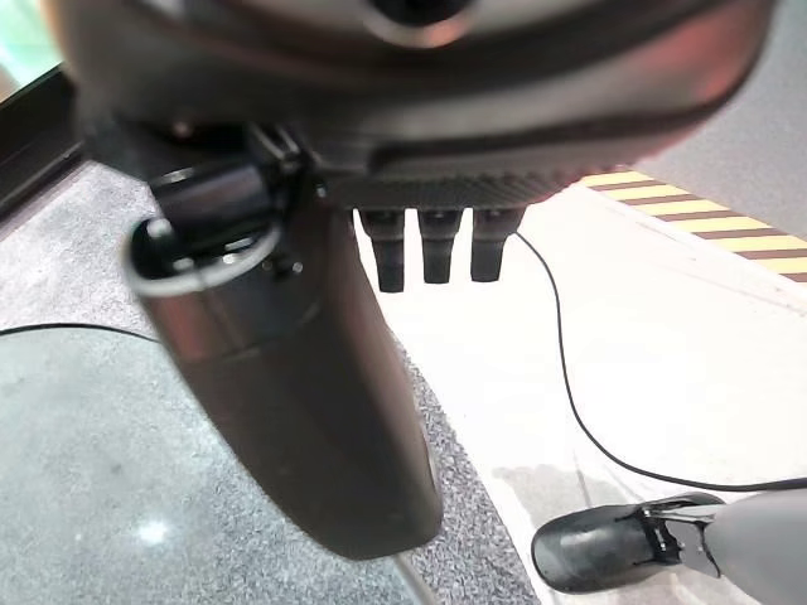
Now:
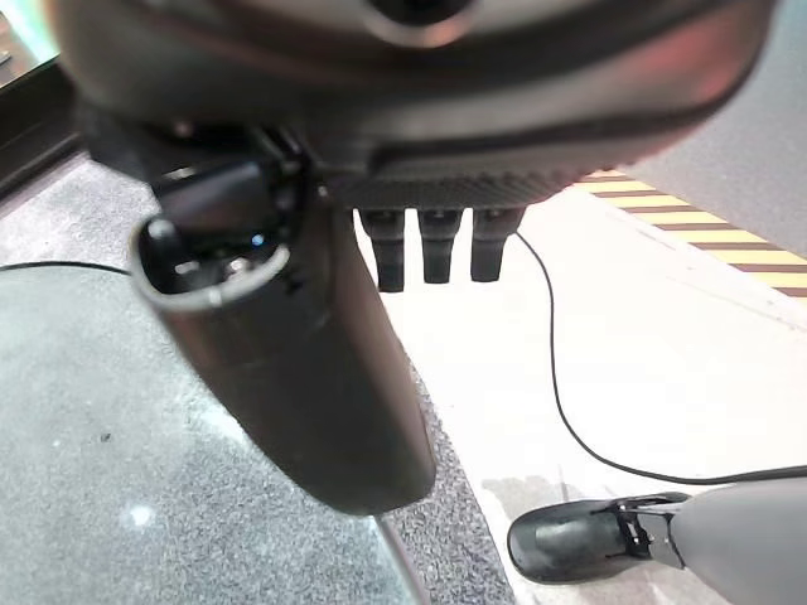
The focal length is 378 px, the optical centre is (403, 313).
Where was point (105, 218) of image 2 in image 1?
[97, 242]
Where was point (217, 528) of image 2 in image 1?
[236, 557]
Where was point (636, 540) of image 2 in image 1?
[662, 545]
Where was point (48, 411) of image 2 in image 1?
[55, 445]
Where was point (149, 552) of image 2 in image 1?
[169, 585]
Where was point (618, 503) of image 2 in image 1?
[642, 508]
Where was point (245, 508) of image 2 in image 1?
[263, 534]
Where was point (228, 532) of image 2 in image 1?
[248, 560]
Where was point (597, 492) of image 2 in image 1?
[616, 493]
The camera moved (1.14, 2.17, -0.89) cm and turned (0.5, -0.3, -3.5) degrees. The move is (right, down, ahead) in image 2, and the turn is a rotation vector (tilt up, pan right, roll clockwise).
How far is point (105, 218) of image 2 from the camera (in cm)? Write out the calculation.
Same point in image 1: (97, 242)
Lens distortion: small
Without the rotation = (97, 242) rotated by (-0.5, 0.3, 3.5) degrees = (106, 227)
Parallax in y = 227 - 218 = 9 px, too small to triangulate
Depth ~ 79.3 cm
